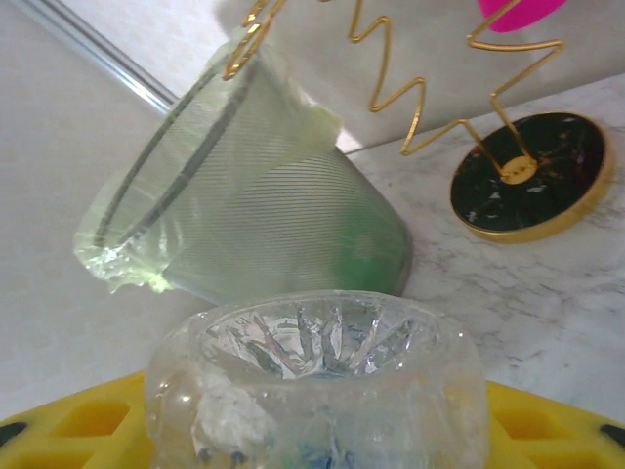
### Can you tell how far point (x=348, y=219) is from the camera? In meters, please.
0.39 meters

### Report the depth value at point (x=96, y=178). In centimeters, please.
68 centimeters

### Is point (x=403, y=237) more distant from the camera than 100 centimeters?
no

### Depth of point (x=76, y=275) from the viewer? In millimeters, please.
647 millimeters

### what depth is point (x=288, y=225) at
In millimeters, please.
341 millimeters

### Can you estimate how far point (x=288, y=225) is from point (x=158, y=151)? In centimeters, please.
25 centimeters

